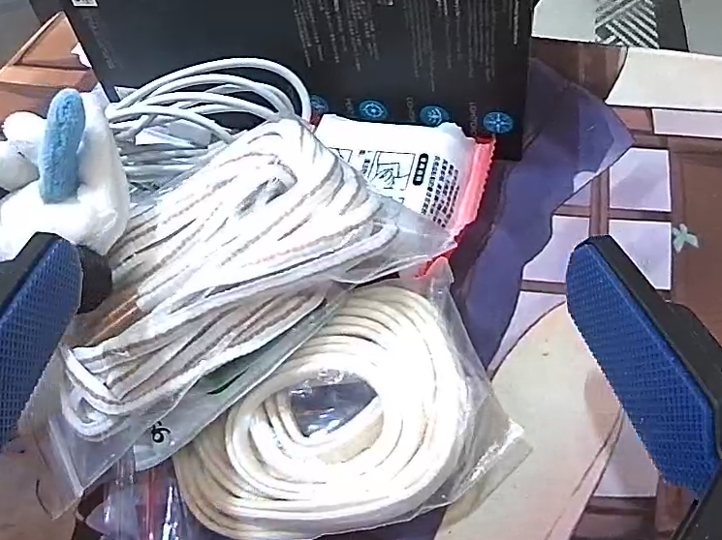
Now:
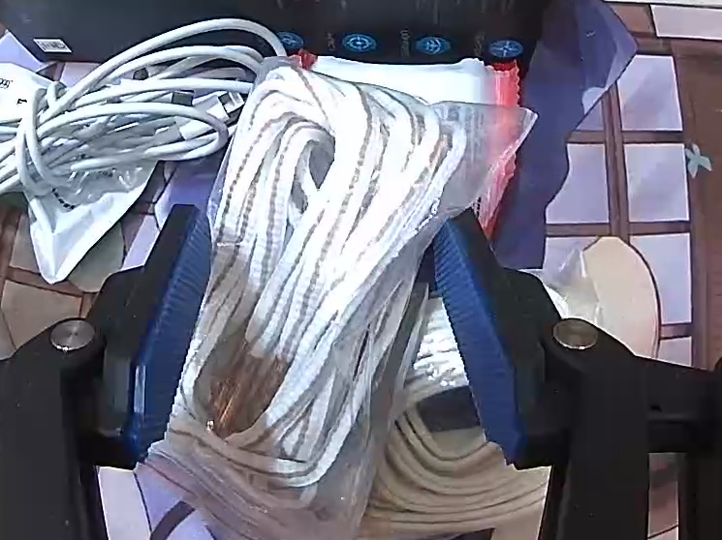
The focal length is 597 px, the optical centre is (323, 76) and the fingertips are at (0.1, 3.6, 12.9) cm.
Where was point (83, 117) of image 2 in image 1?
[127, 116]
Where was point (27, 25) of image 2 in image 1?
[110, 69]
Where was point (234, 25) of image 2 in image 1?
[263, 65]
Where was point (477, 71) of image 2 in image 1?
[455, 133]
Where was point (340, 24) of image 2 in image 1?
[358, 90]
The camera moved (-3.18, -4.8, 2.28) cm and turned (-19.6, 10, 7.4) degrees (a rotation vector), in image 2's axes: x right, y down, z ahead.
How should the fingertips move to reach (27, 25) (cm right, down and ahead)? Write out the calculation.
In image 1: (110, 69)
Lens distortion: noticeable, but triangulation still works here
With the camera's turn undone = (110, 69) rotated by (19.6, -10, -7.4) degrees = (-48, -114)
Parallax in y = -114 - 25 = -139 px
Pixels from centre = -114 - 76 = -190 px
Depth = (focal length × move down - pixels from centre × move ahead) / parallax = (597 × (-4.8) - (-190) × 2.28) / (-139) = (-2865.6 - (-433.2)) / (-139) = -2432.4 / (-139) = 17.5 cm
Right of the camera ≈ -9.5 cm
Down from the camera ≈ -1.7 cm
From the fingertips = (right, down, depth) - fingertips = (-9.5, -1.7, 17.5) - (0.1, 3.6, 12.9) = (-9.6, -5.3, 4.6) cm
Between the fingers? no
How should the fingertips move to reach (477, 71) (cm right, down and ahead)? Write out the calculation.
In image 1: (455, 133)
Lens distortion: small
With the camera's turn undone = (455, 133) rotated by (19.6, -10, -7.4) degrees = (343, -84)
Parallax in y = -84 - 71 = -155 px
Pixels from centre = -84 - 76 = -160 px
Depth = (focal length × move down - pixels from centre × move ahead) / parallax = (597 × (-4.8) - (-160) × 2.28) / (-155) = (-2865.6 - (-364.8)) / (-155) = -2500.8 / (-155) = 16.1 cm
Right of the camera = (x - centre x) × depth / focal length = (477 - 323) × 16.1 / 597 = 4.2 cm
Down from the camera = (y - centre y) × depth / focal length = (71 - 76) × 16.1 / 597 = -0.1 cm
From the fingertips = (right, down, depth) - fingertips = (4.2, -0.1, 16.1) - (0.1, 3.6, 12.9) = (4.1, -3.7, 3.2) cm
Between the fingers? no
